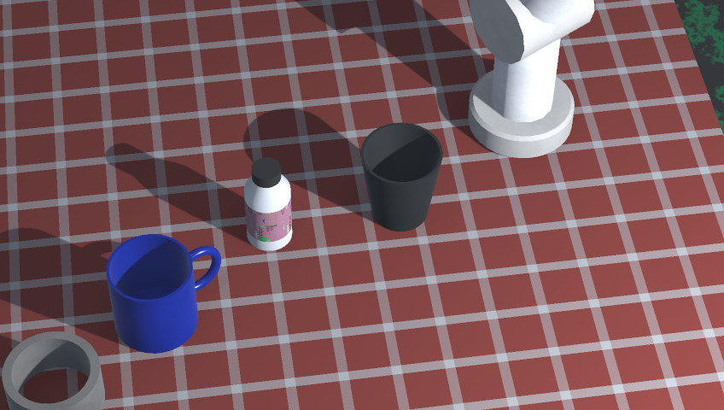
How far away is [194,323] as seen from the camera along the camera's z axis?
1838 mm

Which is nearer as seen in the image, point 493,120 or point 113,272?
point 113,272

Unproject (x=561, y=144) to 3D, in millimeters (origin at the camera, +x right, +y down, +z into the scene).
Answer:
(219, -66, 2007)

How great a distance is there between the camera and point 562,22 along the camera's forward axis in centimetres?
187.3

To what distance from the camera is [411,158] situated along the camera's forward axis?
1.934 m

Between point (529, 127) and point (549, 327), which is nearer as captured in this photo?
point (549, 327)

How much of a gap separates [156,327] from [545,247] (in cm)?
42.1

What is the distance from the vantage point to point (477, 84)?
2022 mm

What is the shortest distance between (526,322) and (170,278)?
36.6 centimetres

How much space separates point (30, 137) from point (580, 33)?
0.642 m

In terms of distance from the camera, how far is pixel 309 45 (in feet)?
6.923

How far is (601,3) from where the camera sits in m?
2.157

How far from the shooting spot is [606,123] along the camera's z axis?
80.05 inches

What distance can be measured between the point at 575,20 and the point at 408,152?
0.223 metres

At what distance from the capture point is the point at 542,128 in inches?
77.97

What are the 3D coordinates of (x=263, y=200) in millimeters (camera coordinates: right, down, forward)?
(-100, -5, 1857)

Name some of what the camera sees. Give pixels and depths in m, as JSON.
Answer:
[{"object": "mug", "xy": [154, 278], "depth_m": 1.869}]
